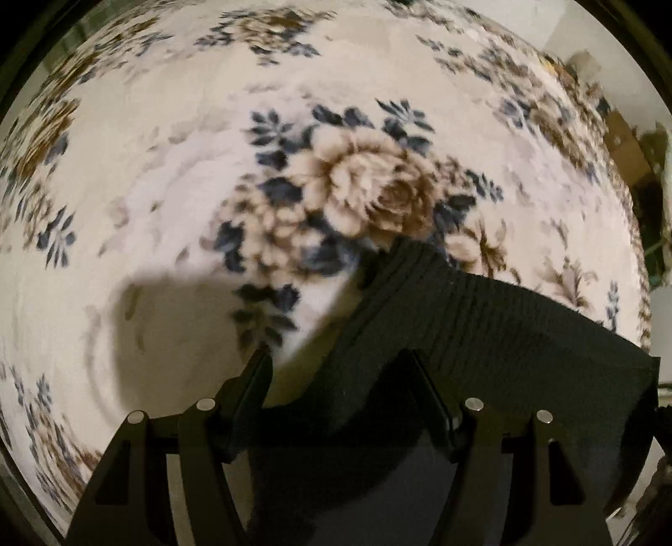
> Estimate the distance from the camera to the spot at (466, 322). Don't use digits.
Thirteen centimetres.
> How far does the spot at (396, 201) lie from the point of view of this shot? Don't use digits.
Fifteen centimetres.
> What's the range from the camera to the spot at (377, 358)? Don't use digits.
Twelve centimetres.
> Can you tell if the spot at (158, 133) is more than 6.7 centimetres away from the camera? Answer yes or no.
Yes.
